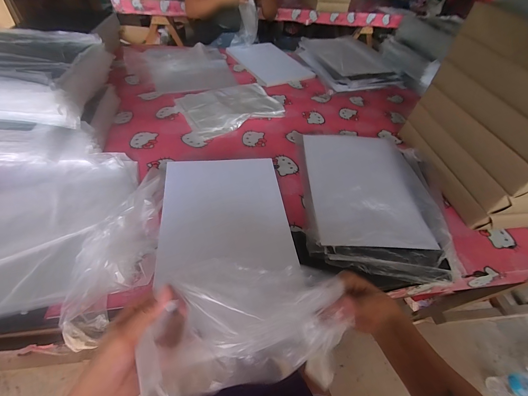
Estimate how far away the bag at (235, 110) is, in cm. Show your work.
Endpoints: (192, 132), (281, 103)
Actual size ≈ 32.3 cm
Apparent size = √((281 − 192)² + (132 − 103)²) = 94 px
Focal length ≈ 250 px
Distance = focal length × actual size ÷ apparent size = 250 × 32.3 ÷ 94 = 85.9 cm
